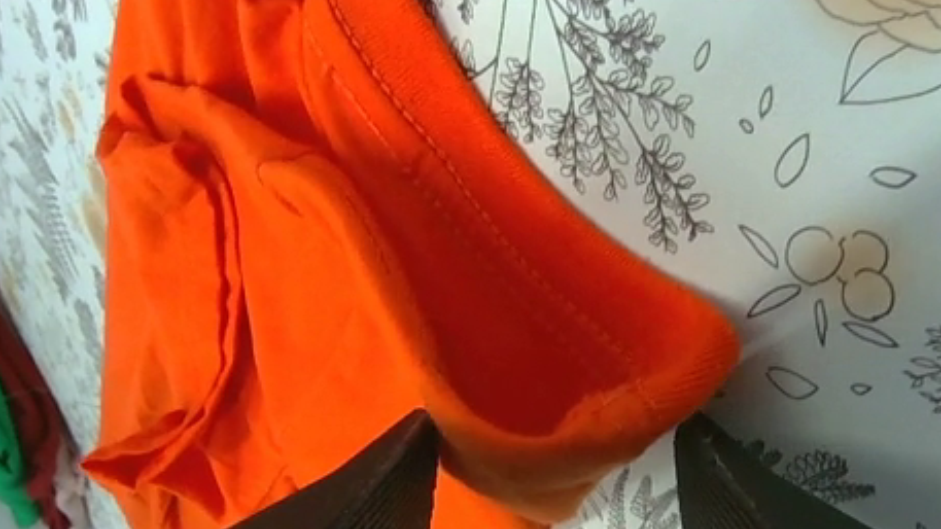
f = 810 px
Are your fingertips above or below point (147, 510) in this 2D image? above
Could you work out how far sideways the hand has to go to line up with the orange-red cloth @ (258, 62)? left: 7 cm
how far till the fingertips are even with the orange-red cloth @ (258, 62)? approx. 9 cm
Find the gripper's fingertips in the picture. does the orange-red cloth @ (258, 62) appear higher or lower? higher
